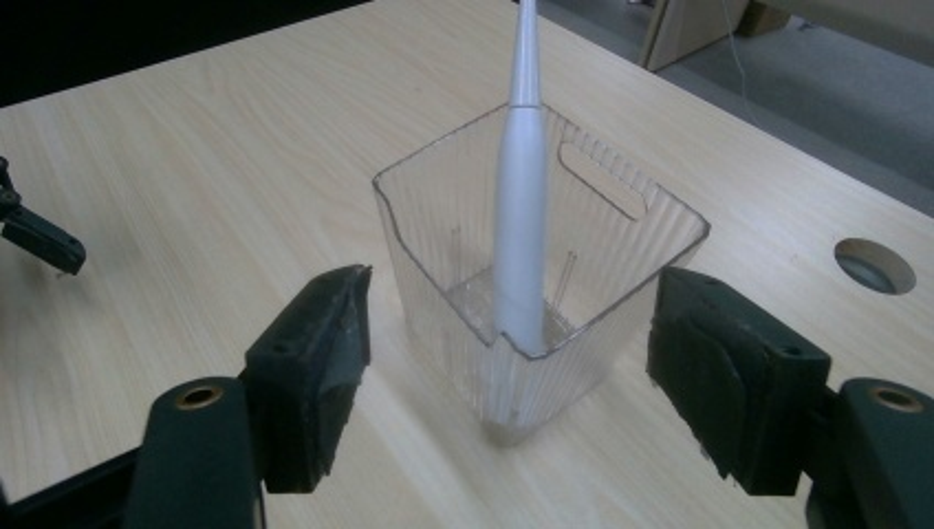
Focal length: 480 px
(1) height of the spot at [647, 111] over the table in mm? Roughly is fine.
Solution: It's 0 mm up.
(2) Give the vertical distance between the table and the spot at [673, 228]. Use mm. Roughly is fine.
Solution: Its height is 105 mm.
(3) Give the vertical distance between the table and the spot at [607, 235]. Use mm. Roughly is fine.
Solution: Its height is 79 mm.
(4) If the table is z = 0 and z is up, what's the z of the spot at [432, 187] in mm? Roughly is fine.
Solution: Its height is 87 mm.
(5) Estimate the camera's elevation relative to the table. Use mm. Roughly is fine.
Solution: The camera is at 245 mm.
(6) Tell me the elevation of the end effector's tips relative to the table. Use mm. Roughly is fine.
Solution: The tips are 153 mm up.
